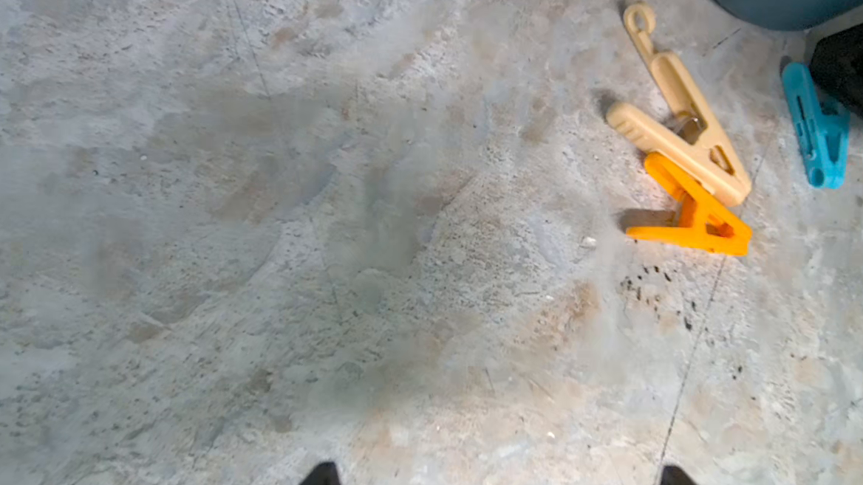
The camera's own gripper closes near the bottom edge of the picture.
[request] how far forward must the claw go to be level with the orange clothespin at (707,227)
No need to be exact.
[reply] 10 centimetres.
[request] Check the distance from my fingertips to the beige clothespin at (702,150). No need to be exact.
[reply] 13 centimetres.
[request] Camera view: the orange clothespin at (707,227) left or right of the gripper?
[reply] Right.
